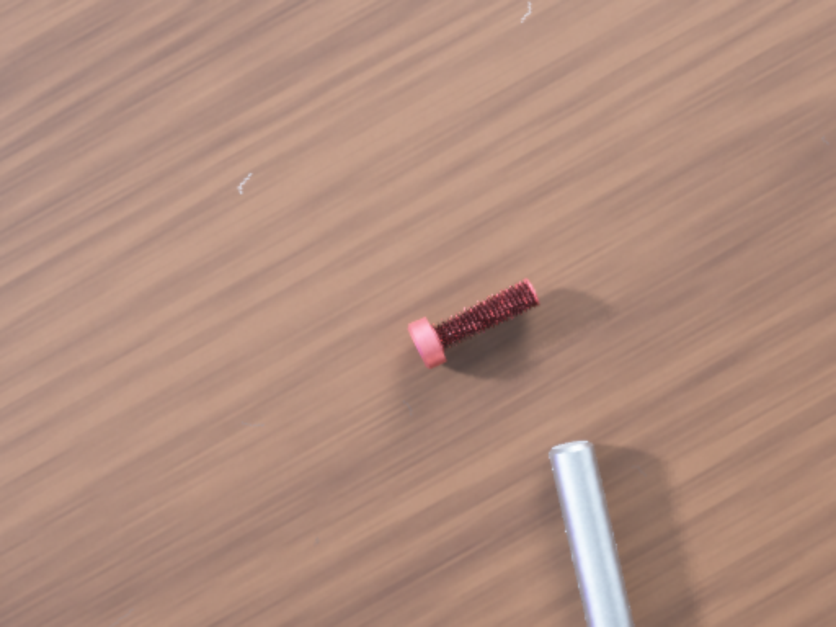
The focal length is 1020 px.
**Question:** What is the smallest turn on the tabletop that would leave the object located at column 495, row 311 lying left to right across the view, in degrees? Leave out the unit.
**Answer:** 26

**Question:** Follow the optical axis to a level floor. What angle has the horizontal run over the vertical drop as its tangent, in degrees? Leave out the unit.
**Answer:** 2

